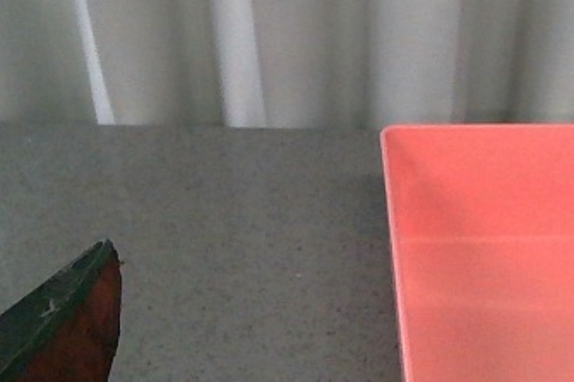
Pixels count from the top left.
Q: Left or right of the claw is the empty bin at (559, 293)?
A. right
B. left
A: A. right
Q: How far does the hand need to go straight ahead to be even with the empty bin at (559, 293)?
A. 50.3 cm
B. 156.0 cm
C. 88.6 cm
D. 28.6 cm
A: D. 28.6 cm
